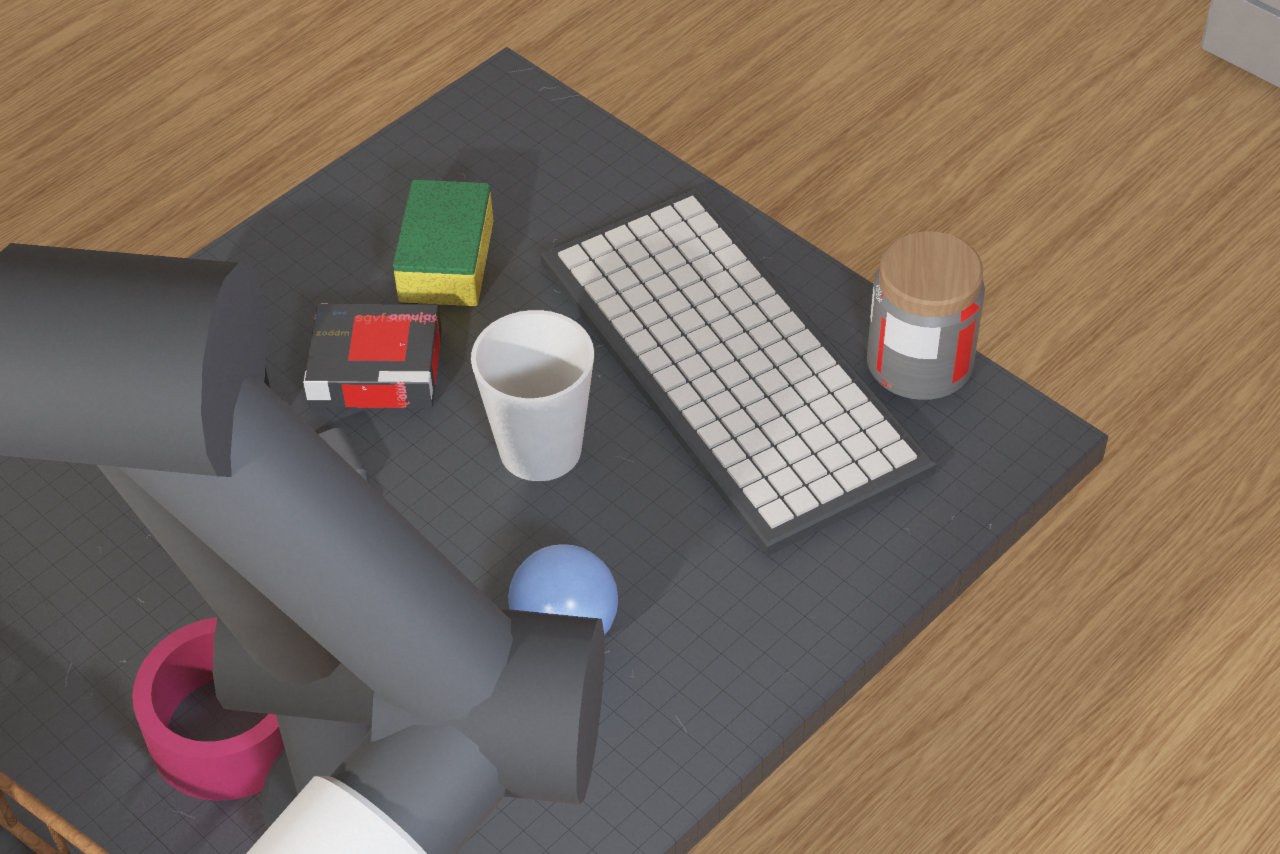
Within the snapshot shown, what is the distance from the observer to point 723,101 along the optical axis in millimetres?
2642

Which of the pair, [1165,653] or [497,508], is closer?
[497,508]

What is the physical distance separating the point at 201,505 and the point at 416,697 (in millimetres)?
129

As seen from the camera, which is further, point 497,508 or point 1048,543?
point 1048,543

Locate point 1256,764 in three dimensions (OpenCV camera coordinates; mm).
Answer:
(584, 320, 2030)

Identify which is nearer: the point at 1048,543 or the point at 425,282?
the point at 425,282

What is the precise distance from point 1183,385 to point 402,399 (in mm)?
1169

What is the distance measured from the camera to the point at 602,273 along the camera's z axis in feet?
4.93

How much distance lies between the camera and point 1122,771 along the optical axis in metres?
2.03

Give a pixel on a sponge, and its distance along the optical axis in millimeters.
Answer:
(443, 243), 1491 millimeters

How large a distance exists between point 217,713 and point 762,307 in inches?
18.20

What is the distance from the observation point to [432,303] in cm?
150.4

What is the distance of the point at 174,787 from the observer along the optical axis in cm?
126.1

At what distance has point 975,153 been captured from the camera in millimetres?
2574

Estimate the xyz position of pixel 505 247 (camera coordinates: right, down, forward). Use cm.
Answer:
(-9.7, -12.9, 154.2)

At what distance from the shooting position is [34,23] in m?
2.76

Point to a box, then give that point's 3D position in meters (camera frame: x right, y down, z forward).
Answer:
(373, 356), at (-0.179, -0.047, 1.441)

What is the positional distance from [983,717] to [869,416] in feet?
2.42

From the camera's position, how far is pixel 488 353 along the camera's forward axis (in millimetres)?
1371
